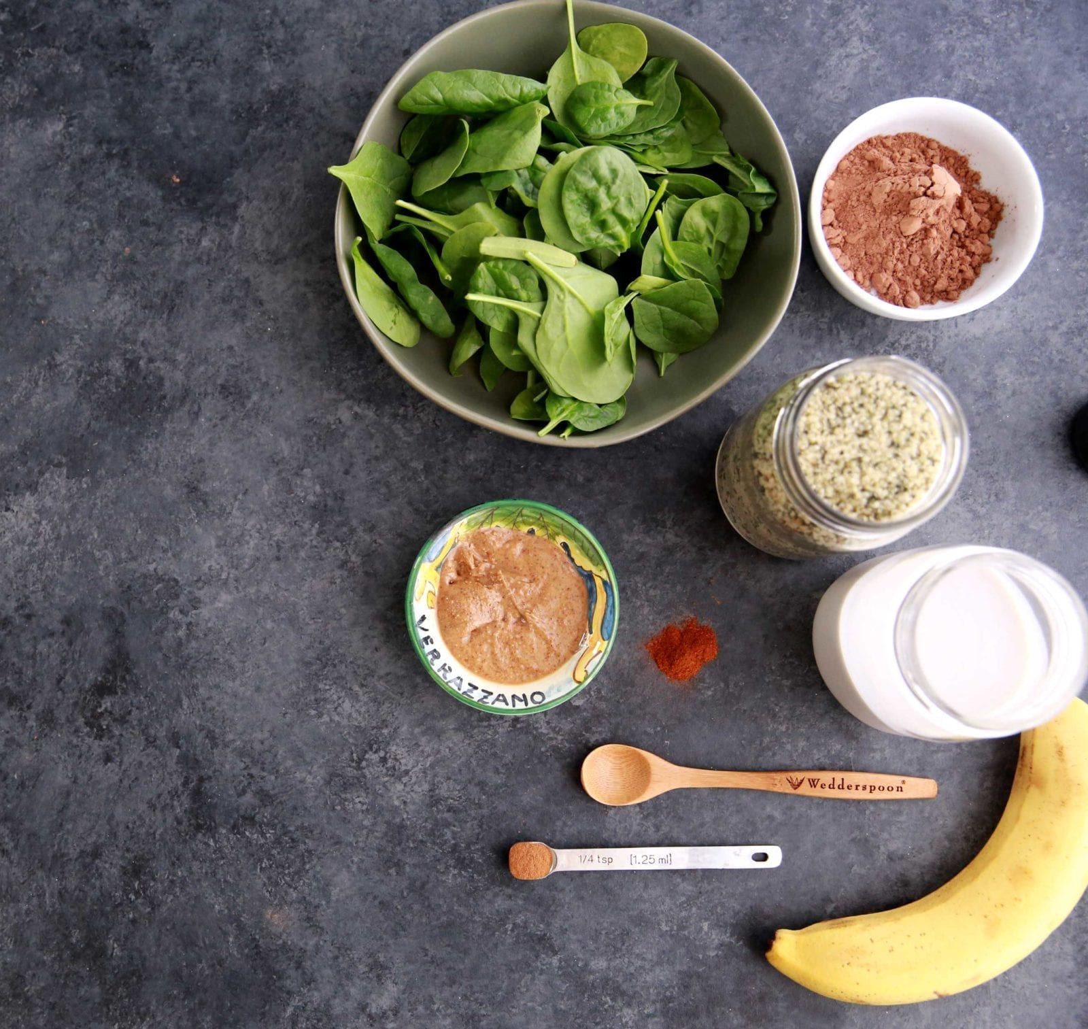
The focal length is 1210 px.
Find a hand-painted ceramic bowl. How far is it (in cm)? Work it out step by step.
Pixel: (594, 620)
Opposite edges: (435, 681), (592, 537)
Apparent size = √((592 − 435)² + (681 − 537)²) = 213 px
Actual size ≈ 7.8 cm
Depth = focal length × actual size / apparent size = 1210 × 7.8 / 213 = 44.3 cm
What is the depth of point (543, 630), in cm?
44.6
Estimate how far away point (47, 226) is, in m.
0.468
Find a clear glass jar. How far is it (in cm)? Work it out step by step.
Pixel: (785, 485)
Opposite edges: (721, 502), (965, 420)
Apparent size = √((965 − 721)² + (502 − 420)²) = 257 px
Actual size ≈ 8.6 cm
Depth = focal length × actual size / apparent size = 1210 × 8.6 / 257 = 40.5 cm
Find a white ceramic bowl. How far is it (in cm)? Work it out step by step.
Pixel: (995, 179)
Opposite edges: (821, 160), (1042, 230)
Apparent size = √((1042 − 821)² + (230 − 160)²) = 232 px
Actual size ≈ 8.4 cm
Depth = focal length × actual size / apparent size = 1210 × 8.4 / 232 = 43.8 cm
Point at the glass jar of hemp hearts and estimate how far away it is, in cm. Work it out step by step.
Pixel: (842, 459)
Opposite edges: (723, 504), (962, 411)
Apparent size = √((962 − 723)² + (504 − 411)²) = 256 px
Actual size ≈ 8.3 cm
Depth = focal length × actual size / apparent size = 1210 × 8.3 / 256 = 39.2 cm
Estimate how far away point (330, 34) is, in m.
0.464
